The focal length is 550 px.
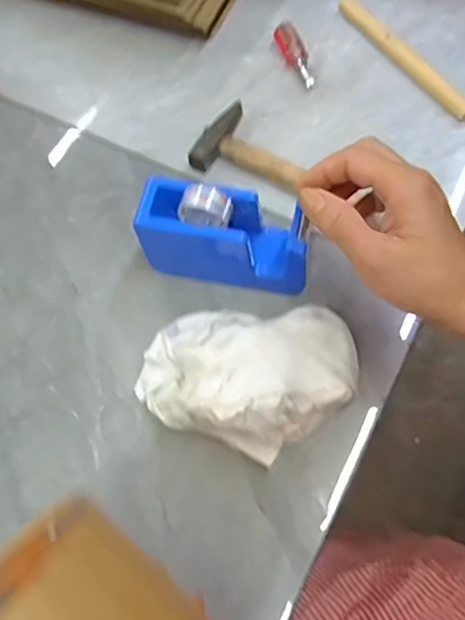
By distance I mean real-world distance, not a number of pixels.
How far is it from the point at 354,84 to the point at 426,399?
705 millimetres

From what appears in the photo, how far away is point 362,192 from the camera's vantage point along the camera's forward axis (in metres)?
0.34

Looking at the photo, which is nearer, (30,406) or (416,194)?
(416,194)

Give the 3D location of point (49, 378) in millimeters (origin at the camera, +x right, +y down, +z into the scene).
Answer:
(-143, 54, 434)

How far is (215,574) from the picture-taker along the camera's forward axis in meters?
0.37

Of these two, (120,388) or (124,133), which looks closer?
(120,388)

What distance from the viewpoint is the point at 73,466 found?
1.337ft

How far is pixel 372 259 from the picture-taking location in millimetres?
306

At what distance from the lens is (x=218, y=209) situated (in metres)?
0.39

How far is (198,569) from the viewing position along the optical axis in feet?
1.22

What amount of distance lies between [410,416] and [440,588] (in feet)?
2.23

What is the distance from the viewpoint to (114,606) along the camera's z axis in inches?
7.43

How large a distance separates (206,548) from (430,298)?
0.745ft

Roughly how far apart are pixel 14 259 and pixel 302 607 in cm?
37.2

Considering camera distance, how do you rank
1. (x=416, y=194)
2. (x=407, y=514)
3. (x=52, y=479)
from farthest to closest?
(x=407, y=514) → (x=52, y=479) → (x=416, y=194)

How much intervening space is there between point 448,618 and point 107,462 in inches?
10.54

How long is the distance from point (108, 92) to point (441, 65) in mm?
328

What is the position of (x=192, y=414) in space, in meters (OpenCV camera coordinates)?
(-0.027, 0.072, 0.376)

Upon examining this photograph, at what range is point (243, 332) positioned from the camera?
15.40 inches

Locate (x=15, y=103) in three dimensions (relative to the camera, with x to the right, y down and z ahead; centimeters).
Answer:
(-20.7, -19.8, 53.8)

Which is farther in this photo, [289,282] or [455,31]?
[455,31]

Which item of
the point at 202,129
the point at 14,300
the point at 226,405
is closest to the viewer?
the point at 226,405

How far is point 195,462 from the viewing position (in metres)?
0.40
